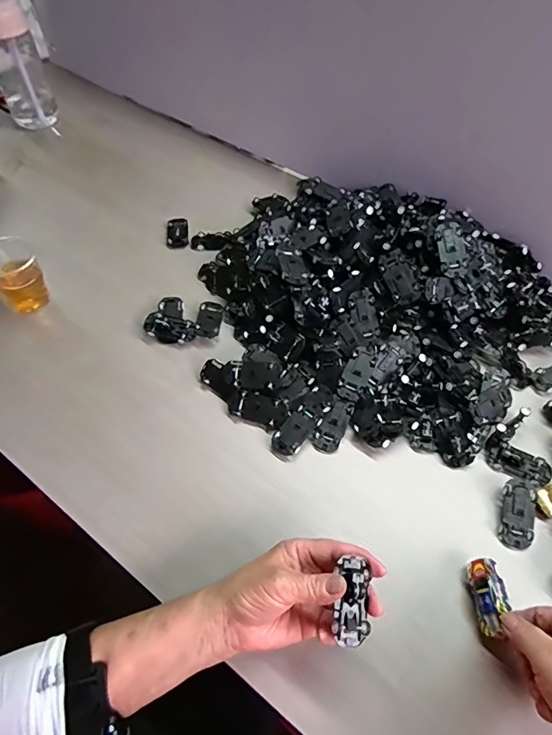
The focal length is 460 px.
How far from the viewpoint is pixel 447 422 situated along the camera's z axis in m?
0.48

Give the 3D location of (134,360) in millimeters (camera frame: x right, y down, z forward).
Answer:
(-170, -7, 560)

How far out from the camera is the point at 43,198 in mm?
744

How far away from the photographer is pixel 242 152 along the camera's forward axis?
83.3cm

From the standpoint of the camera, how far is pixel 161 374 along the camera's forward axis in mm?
547

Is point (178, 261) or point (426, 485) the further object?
point (178, 261)

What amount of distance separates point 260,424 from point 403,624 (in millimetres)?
236

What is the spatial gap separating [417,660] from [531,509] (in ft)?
0.59

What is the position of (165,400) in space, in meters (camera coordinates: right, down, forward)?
(-0.127, 0.039, 0.532)

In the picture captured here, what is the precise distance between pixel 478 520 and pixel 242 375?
11.18 inches

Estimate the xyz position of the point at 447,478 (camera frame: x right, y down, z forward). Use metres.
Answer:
(0.179, 0.117, 0.467)

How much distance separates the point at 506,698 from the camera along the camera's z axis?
0.35 m

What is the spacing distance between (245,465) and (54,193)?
56.2cm

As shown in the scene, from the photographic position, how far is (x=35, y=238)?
2.207ft

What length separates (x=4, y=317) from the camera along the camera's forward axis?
1.965ft

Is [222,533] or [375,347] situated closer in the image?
[222,533]

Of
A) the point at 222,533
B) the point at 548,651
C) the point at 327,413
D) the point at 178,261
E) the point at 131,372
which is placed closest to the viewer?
the point at 548,651

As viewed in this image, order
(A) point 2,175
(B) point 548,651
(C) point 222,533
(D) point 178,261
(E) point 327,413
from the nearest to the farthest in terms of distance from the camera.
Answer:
(B) point 548,651 < (C) point 222,533 < (E) point 327,413 < (D) point 178,261 < (A) point 2,175

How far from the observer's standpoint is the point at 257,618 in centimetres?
34.5

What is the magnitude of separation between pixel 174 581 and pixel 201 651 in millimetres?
88

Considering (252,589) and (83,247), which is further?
(83,247)

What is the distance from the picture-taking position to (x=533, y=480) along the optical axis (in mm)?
456

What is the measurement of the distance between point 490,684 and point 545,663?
0.257ft
